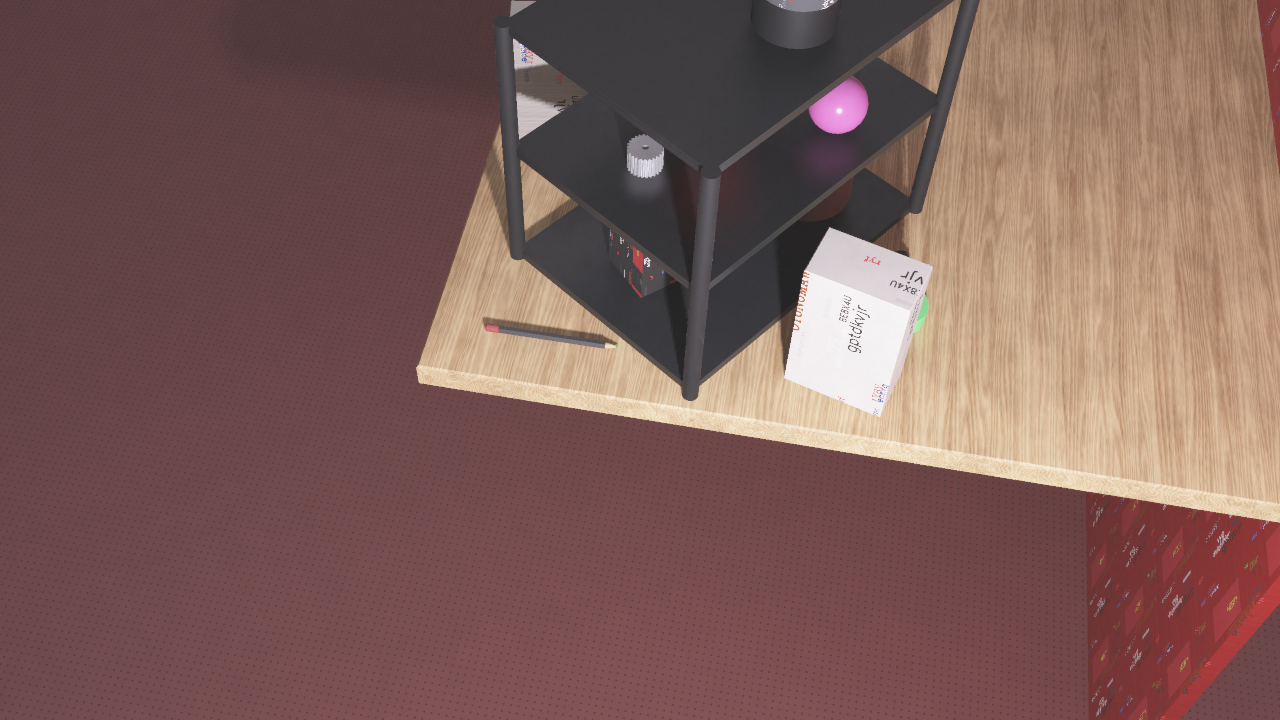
Input: From the camera's point of view, is the box at [855, 320] more than 77 centimeters away?
A) No B) Yes
Output: B) Yes
Input: How much distance separates the camera from the pencil at [549, 336]?
A) 35 centimeters B) 138 centimeters C) 69 centimeters
Output: B) 138 centimeters
Input: How far would I have to move to get from the surface at [811, 354] to the gear at [644, 156] in a straight line?
A) 24 centimeters B) 5 centimeters C) 11 centimeters D) 3 centimeters
Output: A) 24 centimeters
Input: Which of the two, the surface at [857, 192] or the gear at [644, 156], is further from the camera?
A) the surface at [857, 192] B) the gear at [644, 156]
Output: A) the surface at [857, 192]
Input: How far does the pencil at [549, 336] sit from the ball at [841, 107]?
A) 19 centimeters B) 36 centimeters C) 120 centimeters D) 65 centimeters
Output: B) 36 centimeters
Input: Looking at this photo, what's the depth of the ball at [841, 107]?
A) 583 centimeters B) 130 centimeters C) 276 centimeters D) 62 centimeters
Output: B) 130 centimeters
